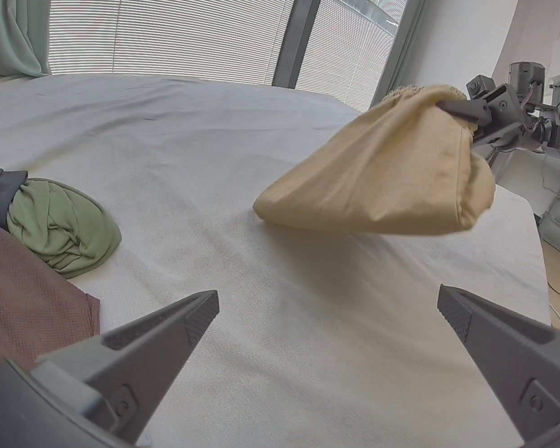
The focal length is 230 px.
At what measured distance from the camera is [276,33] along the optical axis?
1.14 metres

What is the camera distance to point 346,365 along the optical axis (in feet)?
0.65

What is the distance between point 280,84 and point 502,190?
1.38 m

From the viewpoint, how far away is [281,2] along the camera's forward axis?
1.00 metres

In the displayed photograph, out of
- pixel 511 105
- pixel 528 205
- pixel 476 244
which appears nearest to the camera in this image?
pixel 511 105

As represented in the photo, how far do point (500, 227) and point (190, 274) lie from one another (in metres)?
0.69

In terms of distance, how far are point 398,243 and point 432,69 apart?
1.97 metres

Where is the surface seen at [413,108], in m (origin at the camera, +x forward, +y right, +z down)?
(0.182, 0.127, -0.109)

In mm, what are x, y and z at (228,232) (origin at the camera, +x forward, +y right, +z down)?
(292, -63, 11)

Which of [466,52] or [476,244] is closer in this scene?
[476,244]

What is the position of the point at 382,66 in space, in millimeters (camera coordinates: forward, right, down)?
(1543, 835, -1314)

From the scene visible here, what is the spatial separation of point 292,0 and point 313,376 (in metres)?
1.68

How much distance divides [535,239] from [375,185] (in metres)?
0.72

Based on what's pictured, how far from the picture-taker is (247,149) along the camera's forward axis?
0.48 metres

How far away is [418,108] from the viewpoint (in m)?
0.18

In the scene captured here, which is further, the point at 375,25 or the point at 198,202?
the point at 375,25

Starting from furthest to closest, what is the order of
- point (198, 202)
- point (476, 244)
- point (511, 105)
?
point (476, 244)
point (198, 202)
point (511, 105)

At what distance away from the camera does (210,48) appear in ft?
3.32

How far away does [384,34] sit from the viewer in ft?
4.37

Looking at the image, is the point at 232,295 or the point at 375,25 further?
the point at 375,25

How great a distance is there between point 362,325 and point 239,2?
1.46 m

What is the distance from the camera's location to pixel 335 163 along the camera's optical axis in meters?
0.22

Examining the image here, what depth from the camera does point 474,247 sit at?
36.6cm
